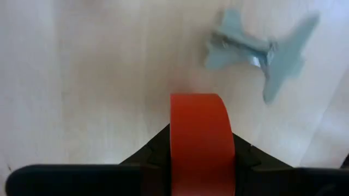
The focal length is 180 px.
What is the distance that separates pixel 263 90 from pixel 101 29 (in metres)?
0.122

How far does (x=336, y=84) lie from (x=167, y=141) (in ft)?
0.500

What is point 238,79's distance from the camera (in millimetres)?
128

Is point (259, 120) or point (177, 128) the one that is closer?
point (177, 128)

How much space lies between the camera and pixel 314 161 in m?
0.174

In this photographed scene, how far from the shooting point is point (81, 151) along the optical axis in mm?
136

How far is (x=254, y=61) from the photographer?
4.90 inches

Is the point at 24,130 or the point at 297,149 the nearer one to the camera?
the point at 24,130

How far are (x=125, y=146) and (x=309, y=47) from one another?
0.512 ft

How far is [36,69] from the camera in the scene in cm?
10.8

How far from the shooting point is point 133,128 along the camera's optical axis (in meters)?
0.133

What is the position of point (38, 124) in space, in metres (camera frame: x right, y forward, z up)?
(-0.096, 0.122, -0.017)

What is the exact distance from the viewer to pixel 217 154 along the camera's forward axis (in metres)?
0.067

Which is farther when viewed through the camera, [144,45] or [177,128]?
[144,45]

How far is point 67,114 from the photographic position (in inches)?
4.79

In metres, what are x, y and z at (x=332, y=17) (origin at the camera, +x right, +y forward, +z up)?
(0.108, 0.121, 0.057)

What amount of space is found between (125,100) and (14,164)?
0.327 feet
